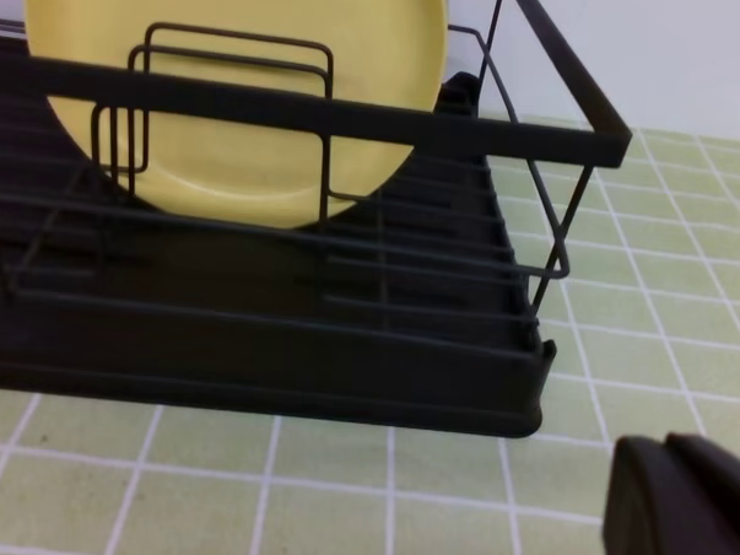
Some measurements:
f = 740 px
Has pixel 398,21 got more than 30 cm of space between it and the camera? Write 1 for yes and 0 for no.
1

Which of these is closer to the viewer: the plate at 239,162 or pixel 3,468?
pixel 3,468

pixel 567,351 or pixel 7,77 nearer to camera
pixel 7,77

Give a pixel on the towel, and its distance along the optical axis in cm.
not found

